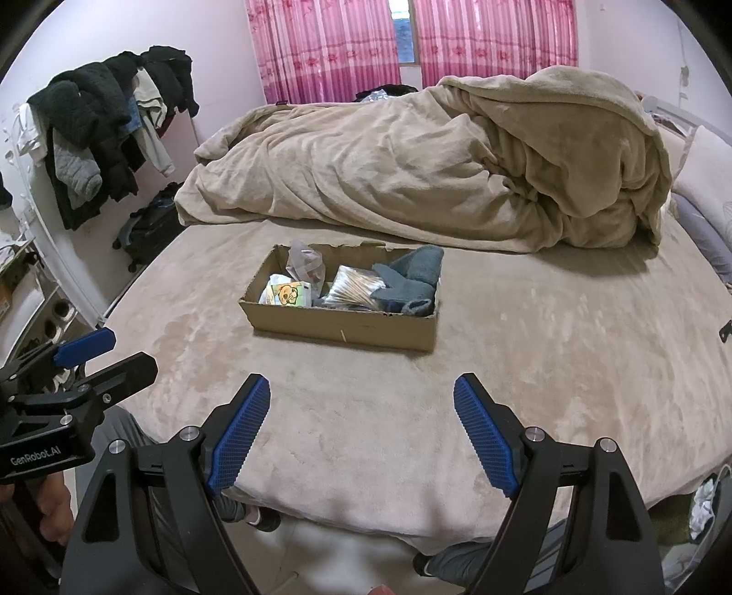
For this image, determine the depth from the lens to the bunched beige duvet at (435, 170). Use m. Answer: About 0.419 meters
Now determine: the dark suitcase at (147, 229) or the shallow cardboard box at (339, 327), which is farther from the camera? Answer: The dark suitcase
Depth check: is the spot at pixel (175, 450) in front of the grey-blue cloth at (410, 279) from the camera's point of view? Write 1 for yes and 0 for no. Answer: 1
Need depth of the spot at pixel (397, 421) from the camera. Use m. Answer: About 0.288 meters
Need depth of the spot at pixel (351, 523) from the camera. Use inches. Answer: About 9.1 inches
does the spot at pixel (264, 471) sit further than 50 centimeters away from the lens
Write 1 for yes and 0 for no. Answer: 0
